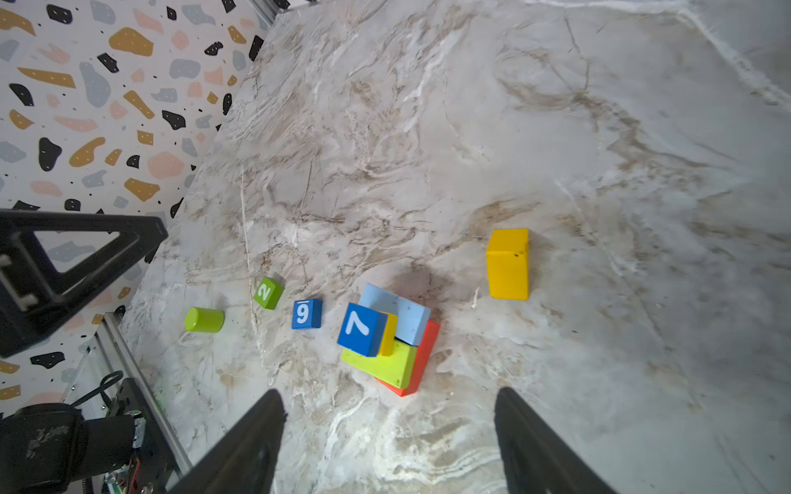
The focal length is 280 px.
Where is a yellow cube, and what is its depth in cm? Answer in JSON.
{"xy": [506, 251], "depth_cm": 21.5}
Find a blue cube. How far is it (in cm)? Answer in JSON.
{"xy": [363, 321], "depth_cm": 20.1}
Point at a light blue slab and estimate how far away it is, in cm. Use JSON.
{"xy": [413, 314], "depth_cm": 21.7}
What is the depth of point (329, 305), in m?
0.32
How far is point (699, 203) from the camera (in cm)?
19.2
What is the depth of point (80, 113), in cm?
49.0
